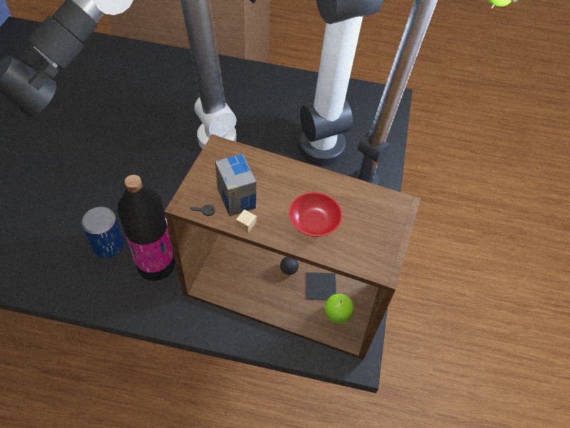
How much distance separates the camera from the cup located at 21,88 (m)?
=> That's 1.05 meters.
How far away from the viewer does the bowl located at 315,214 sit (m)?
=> About 0.99 meters from the camera.
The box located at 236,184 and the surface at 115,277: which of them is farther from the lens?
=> The surface at 115,277 sits farther back.
